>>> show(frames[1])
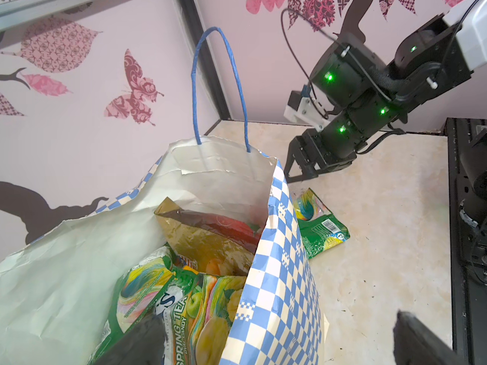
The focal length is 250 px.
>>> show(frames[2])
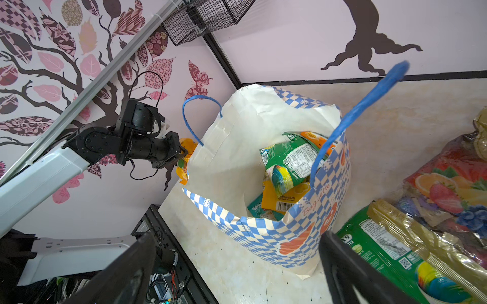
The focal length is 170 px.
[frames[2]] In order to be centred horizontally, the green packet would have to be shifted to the left.
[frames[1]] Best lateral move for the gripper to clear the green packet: left.
